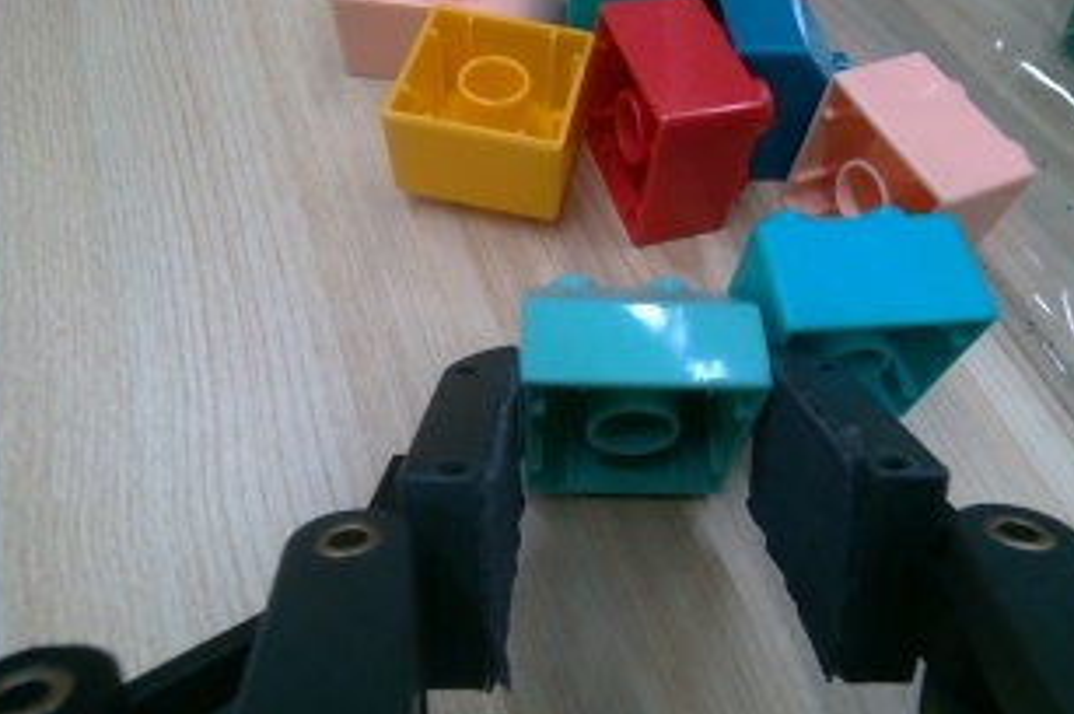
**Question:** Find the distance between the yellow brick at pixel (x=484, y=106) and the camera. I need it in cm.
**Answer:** 13.4

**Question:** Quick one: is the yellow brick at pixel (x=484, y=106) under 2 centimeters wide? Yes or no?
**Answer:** no

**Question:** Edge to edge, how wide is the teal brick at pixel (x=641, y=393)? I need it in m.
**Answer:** 0.027

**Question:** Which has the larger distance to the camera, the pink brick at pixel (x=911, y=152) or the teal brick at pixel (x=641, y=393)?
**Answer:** pink brick

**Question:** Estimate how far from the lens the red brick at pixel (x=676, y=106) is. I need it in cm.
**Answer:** 12.3

